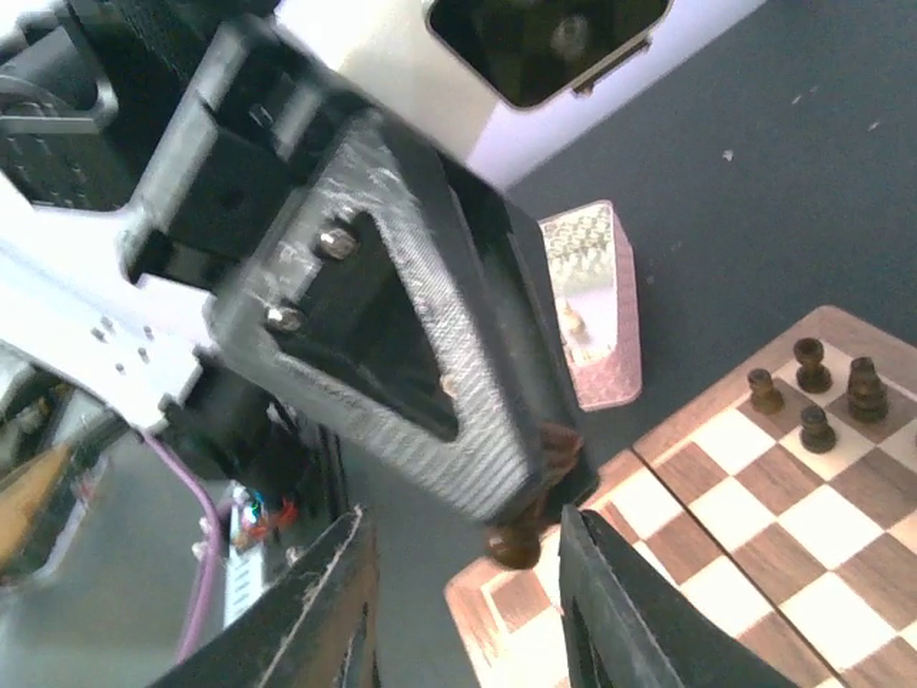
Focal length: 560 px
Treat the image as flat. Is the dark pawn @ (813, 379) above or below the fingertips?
In the image, the dark pawn @ (813, 379) is above the fingertips.

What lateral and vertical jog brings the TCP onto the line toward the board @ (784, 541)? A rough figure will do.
The move is 151 mm right and 125 mm down.

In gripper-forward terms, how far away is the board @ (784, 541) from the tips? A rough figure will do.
About 126 mm.

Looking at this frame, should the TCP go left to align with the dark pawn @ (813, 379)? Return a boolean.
False

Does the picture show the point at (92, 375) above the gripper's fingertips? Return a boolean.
True.

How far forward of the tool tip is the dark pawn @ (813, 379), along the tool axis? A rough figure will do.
188 mm from the fingertips.

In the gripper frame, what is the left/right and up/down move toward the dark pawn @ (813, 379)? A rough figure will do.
The sideways and vertical offset from the gripper's axis to the dark pawn @ (813, 379) is 184 mm right and 72 mm down.

